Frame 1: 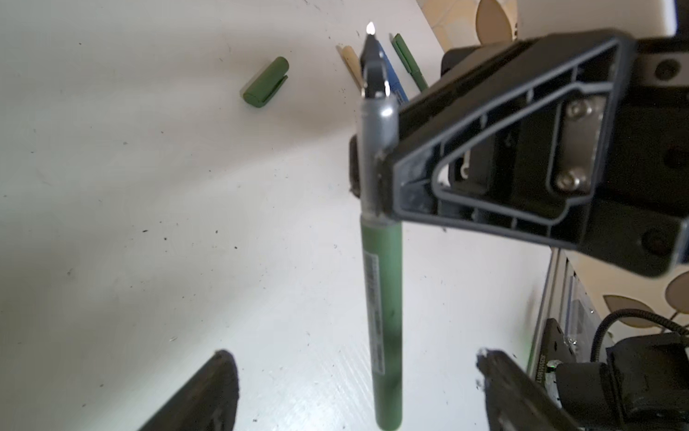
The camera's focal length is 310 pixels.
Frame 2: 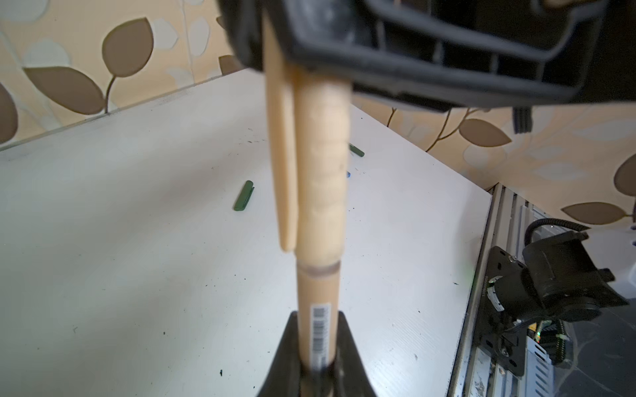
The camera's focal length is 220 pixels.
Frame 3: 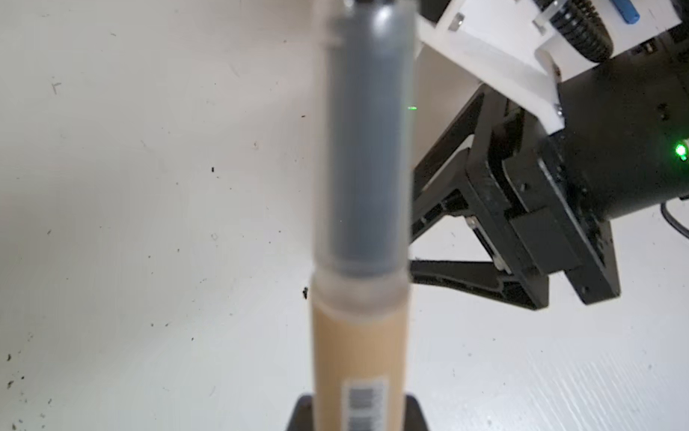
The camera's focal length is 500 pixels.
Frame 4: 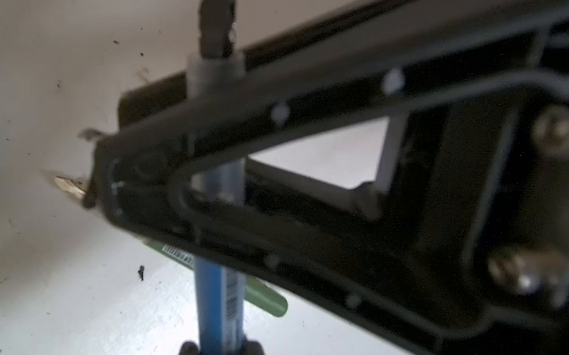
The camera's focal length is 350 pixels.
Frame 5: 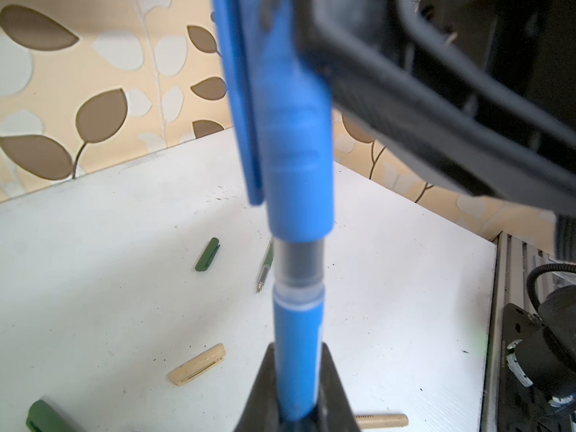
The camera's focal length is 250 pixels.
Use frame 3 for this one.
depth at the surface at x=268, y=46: 12.0 in
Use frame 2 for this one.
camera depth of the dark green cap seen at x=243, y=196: 14.9 in
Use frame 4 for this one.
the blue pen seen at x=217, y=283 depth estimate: 3.1 in
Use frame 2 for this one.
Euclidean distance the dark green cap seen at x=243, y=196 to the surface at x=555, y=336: 21.8 in
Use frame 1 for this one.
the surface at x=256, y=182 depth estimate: 8.9 in
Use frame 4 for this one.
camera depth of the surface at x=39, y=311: 5.1 in
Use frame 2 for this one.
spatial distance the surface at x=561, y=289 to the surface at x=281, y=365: 14.8 in
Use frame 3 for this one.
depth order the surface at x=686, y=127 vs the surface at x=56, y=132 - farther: the surface at x=56, y=132
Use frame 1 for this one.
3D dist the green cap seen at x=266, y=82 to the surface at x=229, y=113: 1.6 in
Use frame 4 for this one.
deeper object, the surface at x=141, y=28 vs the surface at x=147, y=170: the surface at x=141, y=28
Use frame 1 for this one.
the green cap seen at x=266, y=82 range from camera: 9.8 in
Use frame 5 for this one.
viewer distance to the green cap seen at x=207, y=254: 15.0 in
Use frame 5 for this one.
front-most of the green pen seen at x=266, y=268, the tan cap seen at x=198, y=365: the tan cap
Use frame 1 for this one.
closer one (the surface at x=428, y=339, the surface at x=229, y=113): the surface at x=229, y=113
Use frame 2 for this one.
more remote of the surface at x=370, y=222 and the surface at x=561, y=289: the surface at x=370, y=222
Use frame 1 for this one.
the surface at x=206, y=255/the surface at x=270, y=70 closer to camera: the surface at x=206, y=255
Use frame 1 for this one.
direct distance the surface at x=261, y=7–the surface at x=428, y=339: 12.9 in
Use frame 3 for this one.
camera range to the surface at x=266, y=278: 10.7 in
